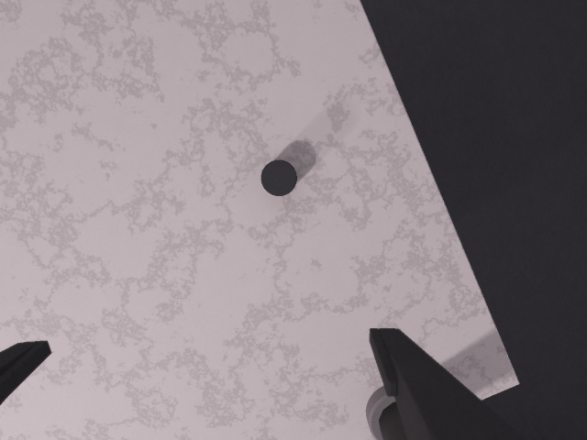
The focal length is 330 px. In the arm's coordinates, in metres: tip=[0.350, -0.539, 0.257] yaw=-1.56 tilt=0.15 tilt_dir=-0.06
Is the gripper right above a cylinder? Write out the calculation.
Cylinder: pixel (279, 178)
Where the gripper would land: (271, 206)
Error right in the image ≈ 0.012 m
Error up in the image ≈ 0.037 m
Image right, in the arm's axes = (cos(yaw), sin(yaw)) = (cos(-1.56), sin(-1.56)) = (0.011, -1.000)
Image up, in the arm's axes = (-sin(yaw), cos(yaw)) = (1.000, 0.011)
Move = error right × image right + error up × image up = 0.012 × (0.011, -1.000) + 0.037 × (1.000, 0.011) = (0.037, -0.012) m
Target = tip + move = (0.350, -0.539) + (0.037, -0.012) = (0.387, -0.551) m
Distance to move = √(0.037² + (-0.012)²) = 0.039 m
Lined up (within 0.02 m)? 0.039 ≥ 0.02, so no
